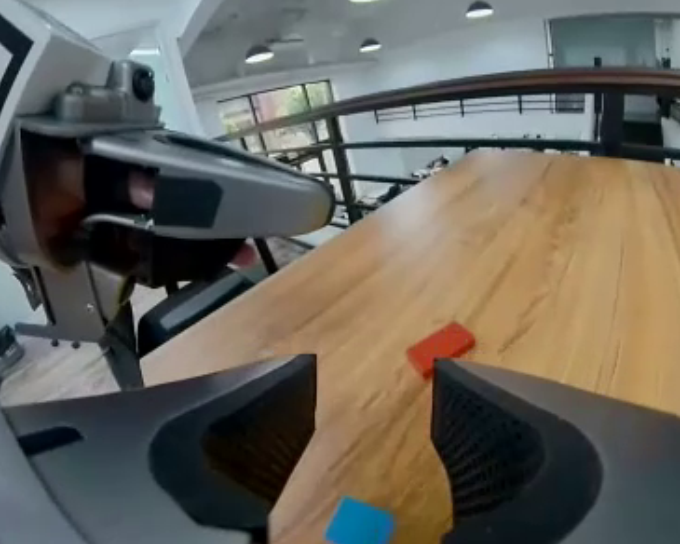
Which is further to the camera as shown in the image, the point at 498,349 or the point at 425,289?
the point at 425,289

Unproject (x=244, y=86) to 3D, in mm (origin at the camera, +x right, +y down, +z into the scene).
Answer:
(-2210, -4011, 5291)

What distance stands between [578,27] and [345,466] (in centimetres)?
743.4

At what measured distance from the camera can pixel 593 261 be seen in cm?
28.6

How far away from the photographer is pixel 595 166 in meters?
0.50

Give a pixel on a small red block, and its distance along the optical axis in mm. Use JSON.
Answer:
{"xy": [436, 351], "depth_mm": 254}

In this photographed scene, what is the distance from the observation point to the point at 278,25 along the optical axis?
4797mm

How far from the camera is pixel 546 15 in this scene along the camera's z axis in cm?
324.3

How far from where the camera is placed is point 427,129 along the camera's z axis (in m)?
6.74

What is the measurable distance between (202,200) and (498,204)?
1.716ft

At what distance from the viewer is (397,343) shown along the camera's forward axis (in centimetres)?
29.4

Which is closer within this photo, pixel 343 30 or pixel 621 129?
pixel 621 129

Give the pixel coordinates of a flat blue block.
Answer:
[356,526]

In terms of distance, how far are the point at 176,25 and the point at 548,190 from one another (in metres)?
3.62

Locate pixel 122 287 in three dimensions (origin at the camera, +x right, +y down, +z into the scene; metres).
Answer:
(-0.115, 0.012, 0.132)

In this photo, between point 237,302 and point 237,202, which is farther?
point 237,302

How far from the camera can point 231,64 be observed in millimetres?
4805

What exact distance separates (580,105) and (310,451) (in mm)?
7135

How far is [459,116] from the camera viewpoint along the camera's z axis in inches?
234.08
